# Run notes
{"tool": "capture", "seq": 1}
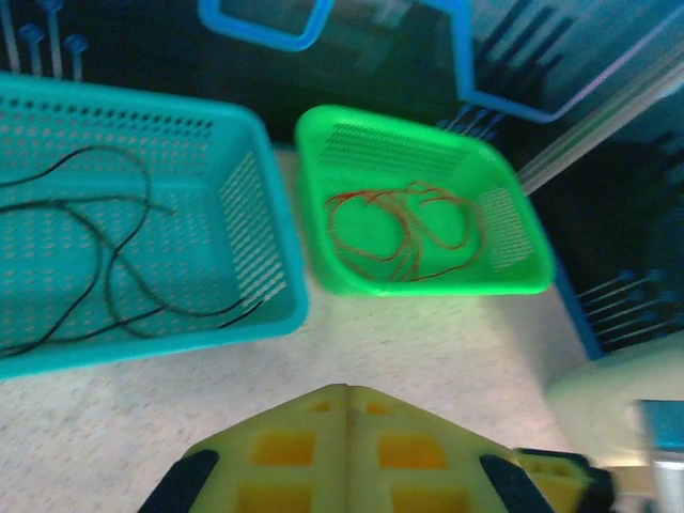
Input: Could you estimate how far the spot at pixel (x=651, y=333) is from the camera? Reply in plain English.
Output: The camera is 664 millimeters from the spot at pixel (x=651, y=333).
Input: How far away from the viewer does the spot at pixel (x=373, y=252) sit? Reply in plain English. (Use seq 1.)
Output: About 581 millimeters.
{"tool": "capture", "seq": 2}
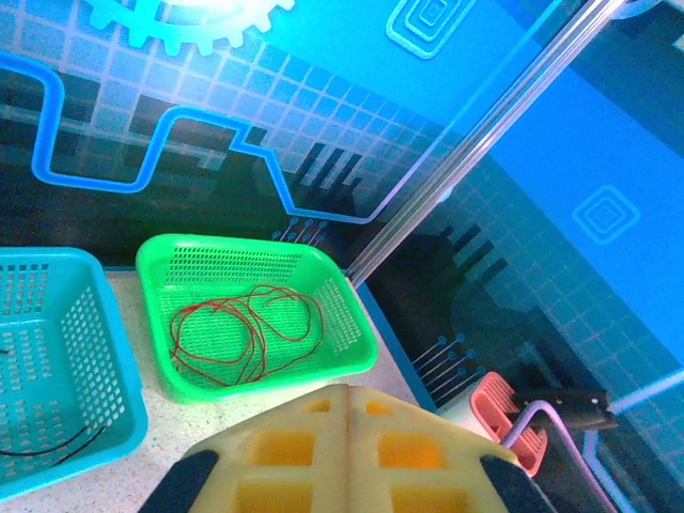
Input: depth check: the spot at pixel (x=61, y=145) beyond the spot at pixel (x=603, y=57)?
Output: No.
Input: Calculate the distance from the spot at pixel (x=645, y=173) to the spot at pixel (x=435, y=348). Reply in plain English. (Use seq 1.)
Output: Somewhere around 471 millimeters.
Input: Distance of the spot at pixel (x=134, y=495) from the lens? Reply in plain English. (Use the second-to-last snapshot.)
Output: It's 341 millimeters away.
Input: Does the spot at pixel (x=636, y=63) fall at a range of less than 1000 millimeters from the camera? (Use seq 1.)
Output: Yes.
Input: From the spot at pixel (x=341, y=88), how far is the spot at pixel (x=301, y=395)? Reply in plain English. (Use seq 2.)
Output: 482 millimeters
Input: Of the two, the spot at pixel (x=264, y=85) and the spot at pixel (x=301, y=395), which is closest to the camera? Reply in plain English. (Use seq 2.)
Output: The spot at pixel (x=264, y=85) is in front.
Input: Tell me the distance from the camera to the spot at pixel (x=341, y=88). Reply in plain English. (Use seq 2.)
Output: Somewhere near 593 millimeters.
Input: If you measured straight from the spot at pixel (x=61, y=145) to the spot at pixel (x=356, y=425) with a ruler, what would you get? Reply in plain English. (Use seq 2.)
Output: Somewhere around 542 millimeters.
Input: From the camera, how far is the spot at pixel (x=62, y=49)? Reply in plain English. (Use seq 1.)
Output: I'd say 428 millimeters.
